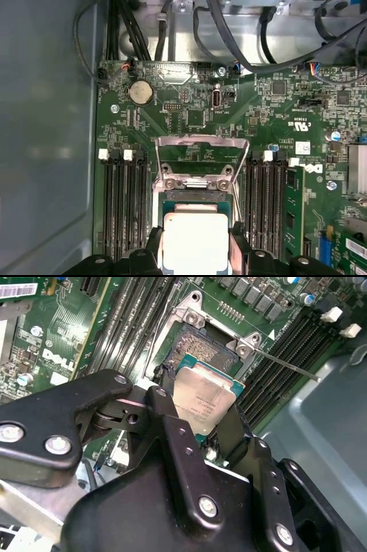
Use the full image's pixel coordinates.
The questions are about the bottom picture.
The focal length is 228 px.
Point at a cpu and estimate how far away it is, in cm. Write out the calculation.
Pixel: (210, 394)
Endpoints: (175, 377), (224, 414)
Apparent size = √((224 - 175)² + (414 - 377)²) = 61 px
Physical size ≈ 4.3 cm
Depth = focal length · physical size / apparent size = 228 · 4.3 / 61 = 16.1 cm
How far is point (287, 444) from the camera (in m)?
0.188
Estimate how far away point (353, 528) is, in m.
0.120
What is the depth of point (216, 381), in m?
0.147
